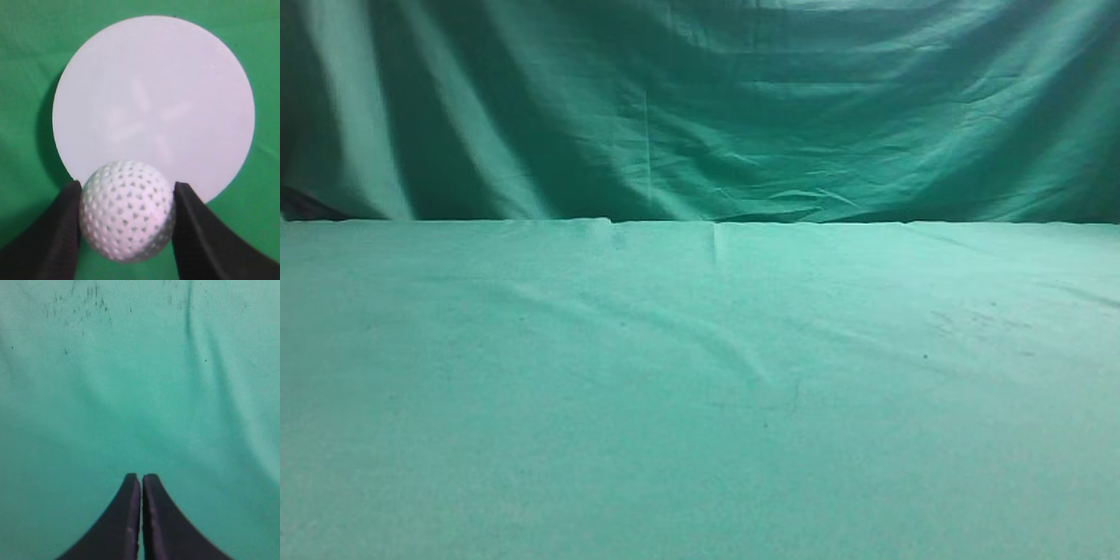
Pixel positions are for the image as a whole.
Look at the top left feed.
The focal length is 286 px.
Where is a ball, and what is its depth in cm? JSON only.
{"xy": [127, 212], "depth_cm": 10.0}
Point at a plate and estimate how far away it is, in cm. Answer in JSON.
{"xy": [171, 75], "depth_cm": 17.2}
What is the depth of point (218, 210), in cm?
18.1
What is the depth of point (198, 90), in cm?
17.1
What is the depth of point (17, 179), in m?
0.21
